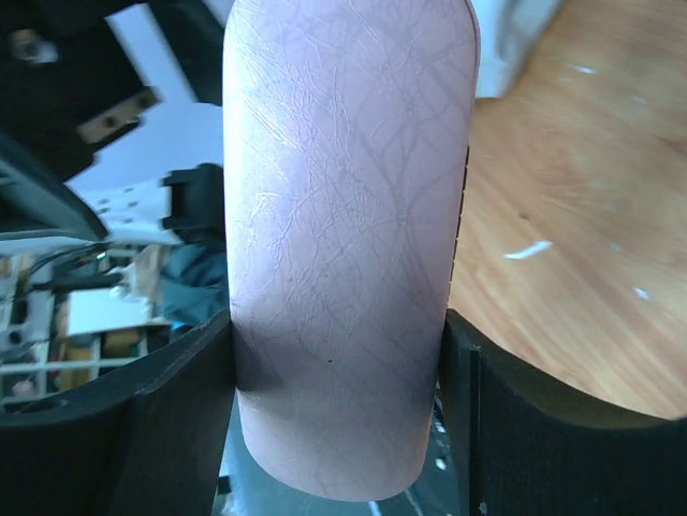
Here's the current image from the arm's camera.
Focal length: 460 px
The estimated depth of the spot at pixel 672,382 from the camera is 8.1 inches.
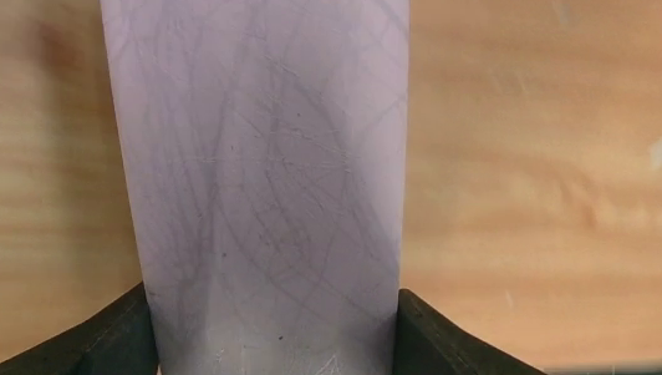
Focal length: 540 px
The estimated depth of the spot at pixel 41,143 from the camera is 5.4 inches.
